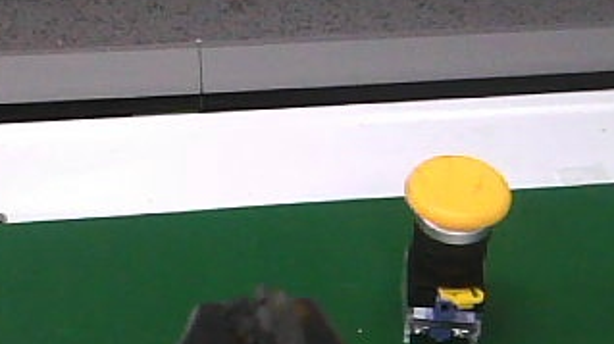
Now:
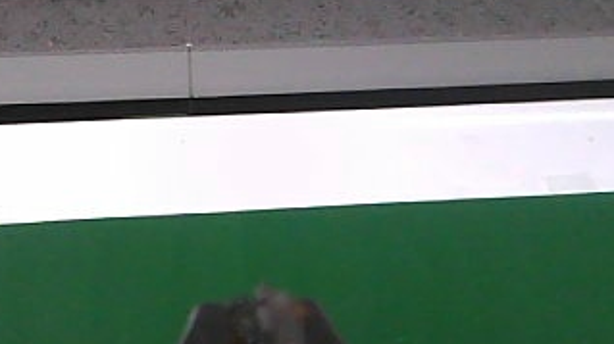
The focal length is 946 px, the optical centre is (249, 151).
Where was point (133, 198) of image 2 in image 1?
[144, 195]
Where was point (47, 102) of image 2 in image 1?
[57, 100]
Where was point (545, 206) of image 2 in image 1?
[558, 198]
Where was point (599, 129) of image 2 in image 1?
[612, 120]
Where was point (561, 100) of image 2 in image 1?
[572, 92]
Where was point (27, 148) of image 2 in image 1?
[38, 147]
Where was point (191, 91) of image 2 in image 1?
[201, 87]
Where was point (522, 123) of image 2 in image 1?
[534, 115]
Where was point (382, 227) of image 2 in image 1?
[393, 221]
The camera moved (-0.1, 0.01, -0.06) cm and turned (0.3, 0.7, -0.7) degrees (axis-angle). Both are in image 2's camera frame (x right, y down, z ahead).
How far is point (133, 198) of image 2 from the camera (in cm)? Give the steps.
Same point in image 1: (144, 195)
Lens distortion: small
With the camera's turn undone = (144, 195) rotated by (-0.3, -0.7, 0.7) degrees = (132, 199)
Parallax in x = 132 - 133 = -1 px, too small to triangulate
Depth ≈ 56.1 cm
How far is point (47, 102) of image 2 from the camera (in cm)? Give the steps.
Same point in image 1: (57, 100)
Lens distortion: small
With the camera's turn undone = (57, 100) rotated by (-0.3, -0.7, 0.7) degrees = (46, 102)
Parallax in x = 46 - 47 = -1 px, too small to triangulate
Depth ≈ 61.8 cm
